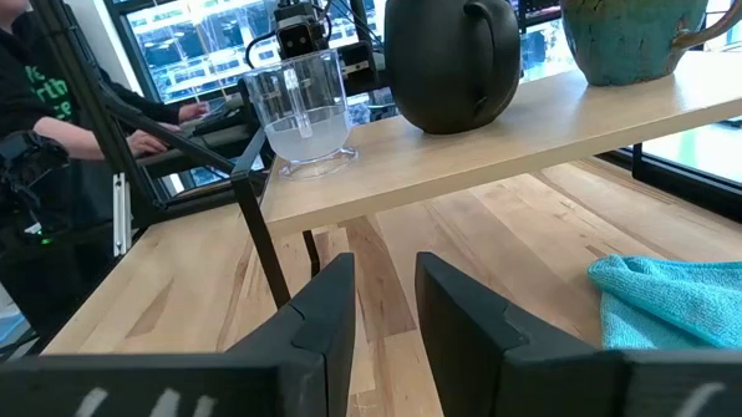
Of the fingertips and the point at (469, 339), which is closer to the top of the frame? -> the fingertips
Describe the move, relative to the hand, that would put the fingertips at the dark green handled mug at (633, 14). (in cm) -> 19.5 centimeters right, 8.0 centimeters up and 22.7 centimeters forward
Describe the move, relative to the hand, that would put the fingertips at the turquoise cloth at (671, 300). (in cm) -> 20.6 centimeters right, 10.3 centimeters down and 13.4 centimeters forward
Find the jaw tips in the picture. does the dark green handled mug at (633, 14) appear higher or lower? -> higher
